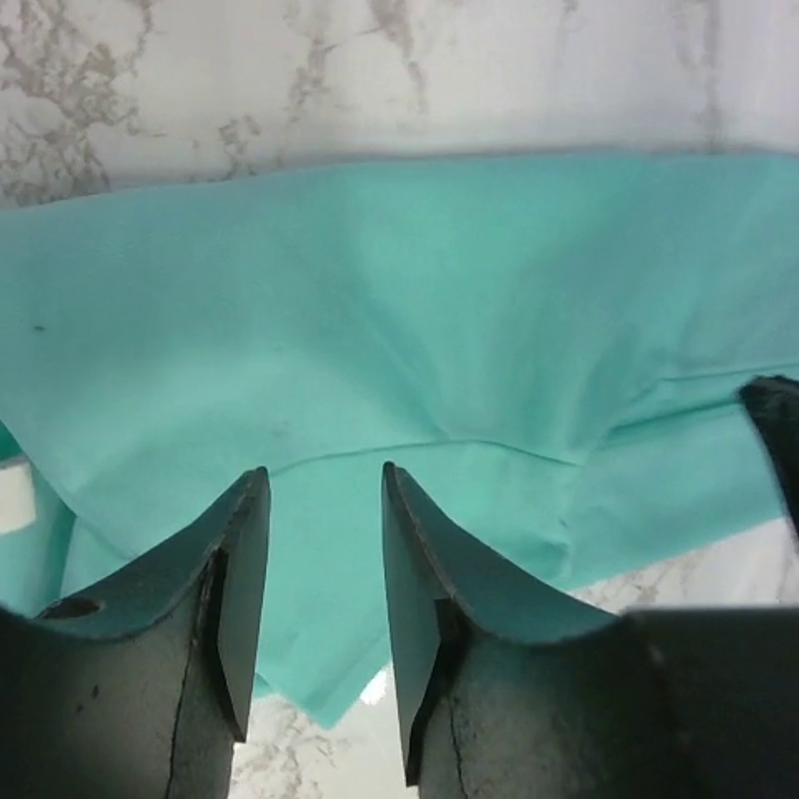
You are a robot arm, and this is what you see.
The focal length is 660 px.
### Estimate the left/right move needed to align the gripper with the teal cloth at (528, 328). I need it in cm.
right 8.1

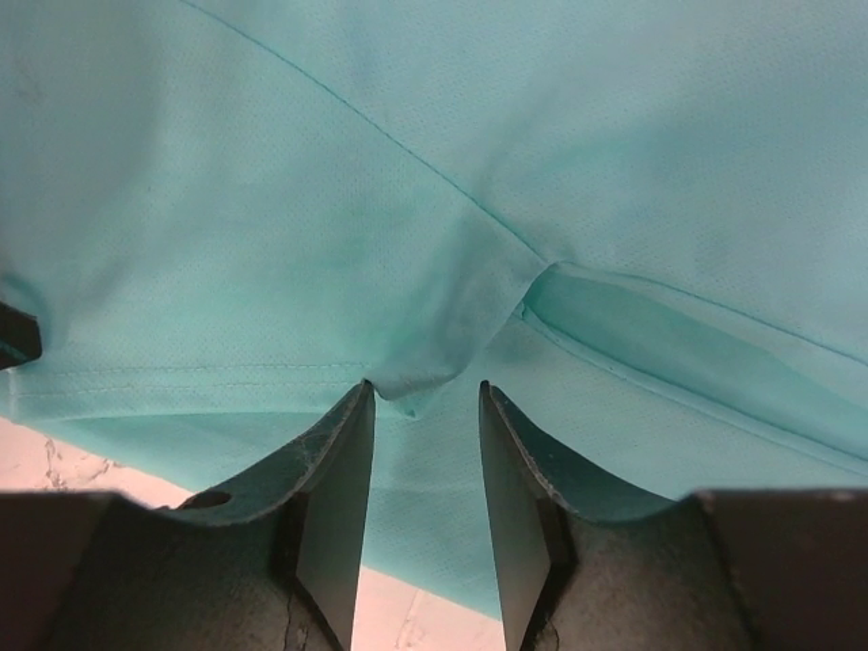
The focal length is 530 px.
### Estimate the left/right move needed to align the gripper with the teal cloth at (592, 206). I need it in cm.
right 5.2

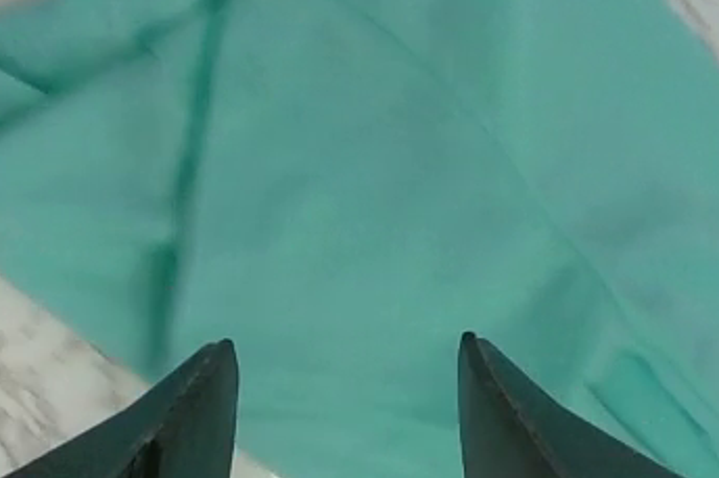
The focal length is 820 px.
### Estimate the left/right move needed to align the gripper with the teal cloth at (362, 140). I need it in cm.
right 0.5

